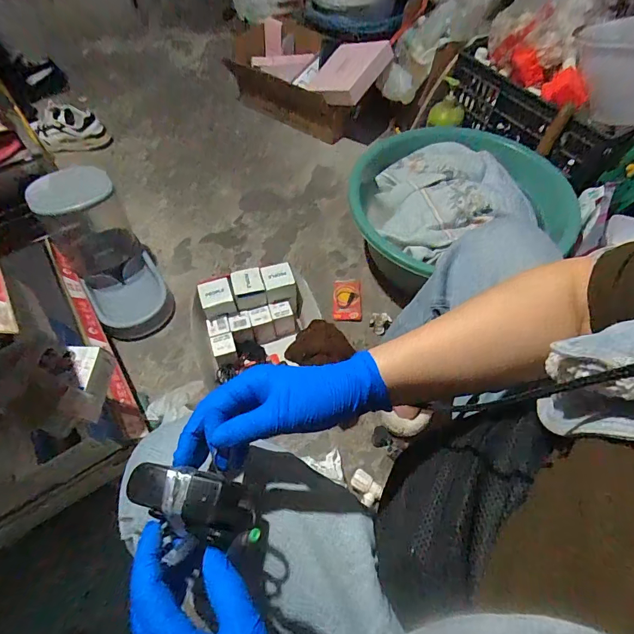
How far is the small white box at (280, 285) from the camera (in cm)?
87.5
